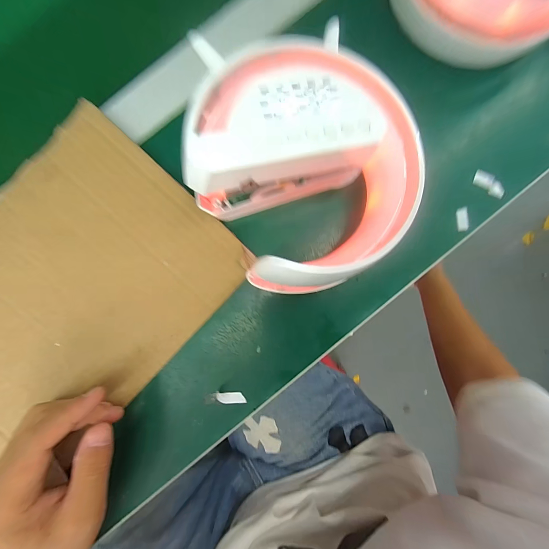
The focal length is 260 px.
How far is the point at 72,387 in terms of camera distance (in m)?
0.227

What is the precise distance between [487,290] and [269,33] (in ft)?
4.433

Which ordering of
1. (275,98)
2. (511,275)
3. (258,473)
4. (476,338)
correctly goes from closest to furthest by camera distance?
(275,98) → (258,473) → (476,338) → (511,275)

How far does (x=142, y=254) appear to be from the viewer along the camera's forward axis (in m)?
0.225

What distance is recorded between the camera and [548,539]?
149mm

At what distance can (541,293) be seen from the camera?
3.090ft

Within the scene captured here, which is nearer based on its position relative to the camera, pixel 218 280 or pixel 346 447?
pixel 218 280

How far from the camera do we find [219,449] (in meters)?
0.400

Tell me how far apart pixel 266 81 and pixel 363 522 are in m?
0.398

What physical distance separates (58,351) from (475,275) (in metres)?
1.486

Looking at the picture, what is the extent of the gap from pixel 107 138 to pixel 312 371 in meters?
0.348

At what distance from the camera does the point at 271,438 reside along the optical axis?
34.0cm

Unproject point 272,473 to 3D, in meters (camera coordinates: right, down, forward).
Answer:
(-0.003, 0.261, 0.346)

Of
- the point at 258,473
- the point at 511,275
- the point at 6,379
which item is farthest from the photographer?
the point at 511,275

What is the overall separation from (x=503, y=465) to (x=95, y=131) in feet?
1.412

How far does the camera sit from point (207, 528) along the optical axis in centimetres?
33.2

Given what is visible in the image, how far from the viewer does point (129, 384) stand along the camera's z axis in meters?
0.226

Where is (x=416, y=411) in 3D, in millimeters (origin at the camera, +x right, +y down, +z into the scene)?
(497, 482, 922)

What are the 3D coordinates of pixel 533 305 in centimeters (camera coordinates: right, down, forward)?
(94.4, 11.2, 95.7)

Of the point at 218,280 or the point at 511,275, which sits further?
the point at 511,275

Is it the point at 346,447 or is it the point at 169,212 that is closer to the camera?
the point at 169,212

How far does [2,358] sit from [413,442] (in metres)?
1.100

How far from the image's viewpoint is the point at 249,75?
15.6cm
